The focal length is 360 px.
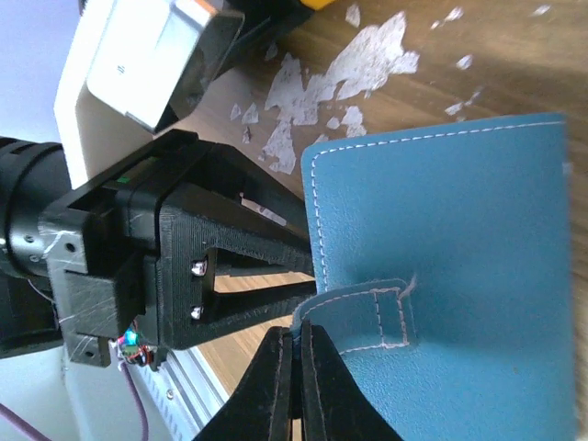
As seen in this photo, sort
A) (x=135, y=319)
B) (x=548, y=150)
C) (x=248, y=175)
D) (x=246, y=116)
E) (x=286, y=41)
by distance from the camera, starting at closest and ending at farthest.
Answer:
1. (x=548, y=150)
2. (x=135, y=319)
3. (x=248, y=175)
4. (x=286, y=41)
5. (x=246, y=116)

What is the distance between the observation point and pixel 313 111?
18.2 centimetres

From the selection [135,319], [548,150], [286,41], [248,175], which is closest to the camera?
[548,150]

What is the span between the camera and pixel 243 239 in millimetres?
123

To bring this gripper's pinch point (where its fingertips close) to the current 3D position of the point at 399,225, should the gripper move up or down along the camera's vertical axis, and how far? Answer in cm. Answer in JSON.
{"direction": "up", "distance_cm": 3.2}

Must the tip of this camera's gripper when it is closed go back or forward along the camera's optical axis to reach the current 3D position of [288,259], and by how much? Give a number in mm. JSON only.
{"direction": "forward", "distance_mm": 36}

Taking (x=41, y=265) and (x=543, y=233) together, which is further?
(x=41, y=265)

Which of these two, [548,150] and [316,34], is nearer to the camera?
[548,150]

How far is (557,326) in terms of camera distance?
109 millimetres

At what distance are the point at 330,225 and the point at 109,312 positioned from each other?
0.076 meters

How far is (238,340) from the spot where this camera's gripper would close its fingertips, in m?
0.173

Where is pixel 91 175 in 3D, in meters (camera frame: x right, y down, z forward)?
(-0.069, -0.016, 0.121)

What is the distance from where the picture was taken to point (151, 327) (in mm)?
136

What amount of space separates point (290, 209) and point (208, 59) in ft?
0.240

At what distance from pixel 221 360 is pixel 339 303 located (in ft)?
0.665

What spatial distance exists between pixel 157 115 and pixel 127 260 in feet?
0.157

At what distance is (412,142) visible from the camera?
0.107 meters

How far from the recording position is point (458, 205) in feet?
0.347

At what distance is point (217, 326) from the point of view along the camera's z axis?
14.1 cm

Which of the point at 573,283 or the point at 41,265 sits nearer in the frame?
the point at 573,283

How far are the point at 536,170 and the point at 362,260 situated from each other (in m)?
0.057

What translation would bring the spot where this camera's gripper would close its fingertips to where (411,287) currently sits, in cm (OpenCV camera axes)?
(3.6, -1.3, 1.6)

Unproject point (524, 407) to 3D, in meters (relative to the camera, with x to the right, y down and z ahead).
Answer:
(0.072, 0.058, 0.112)

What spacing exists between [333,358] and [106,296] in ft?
0.254

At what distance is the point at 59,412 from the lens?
0.849 m

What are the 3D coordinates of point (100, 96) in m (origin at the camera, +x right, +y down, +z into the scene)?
(-0.057, -0.037, 0.104)

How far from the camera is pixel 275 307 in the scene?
14.5 centimetres
